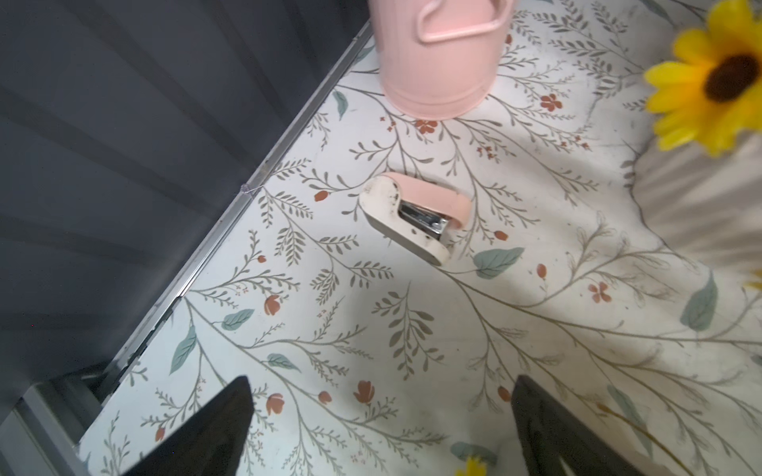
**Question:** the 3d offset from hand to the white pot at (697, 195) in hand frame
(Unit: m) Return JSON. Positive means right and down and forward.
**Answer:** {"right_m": 0.155, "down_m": -0.046, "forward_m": 0.063}

